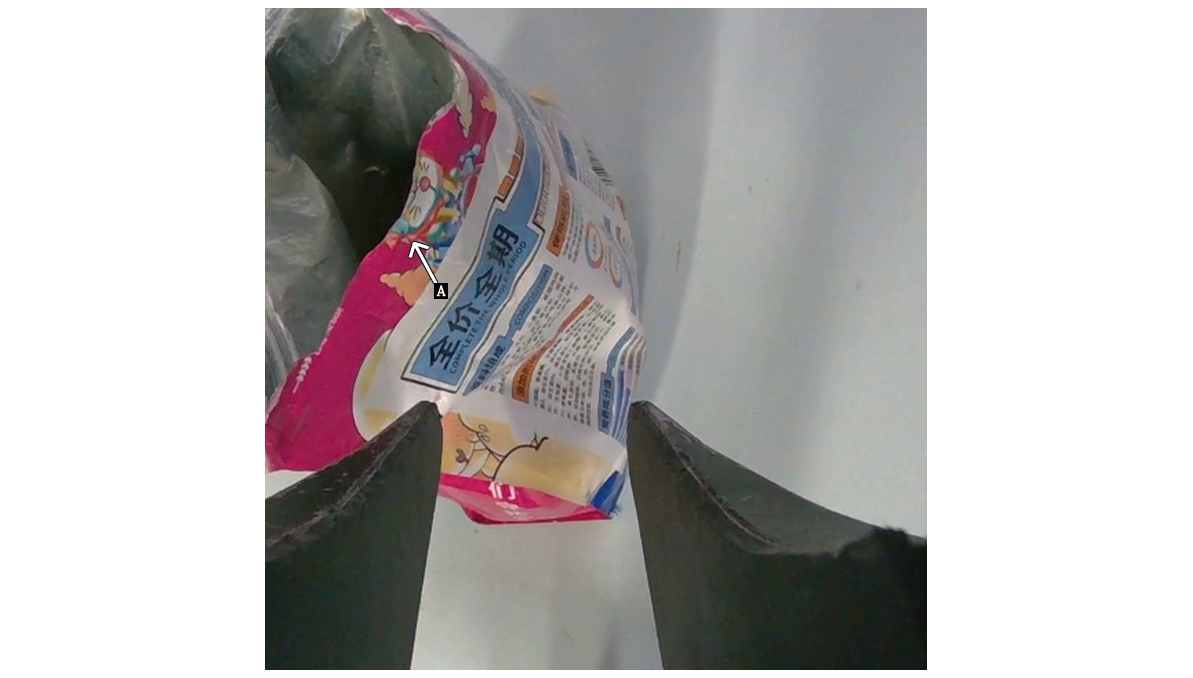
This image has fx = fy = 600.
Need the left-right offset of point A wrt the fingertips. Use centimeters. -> 4.0 cm to the left
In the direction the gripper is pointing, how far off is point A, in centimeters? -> 7.2 cm
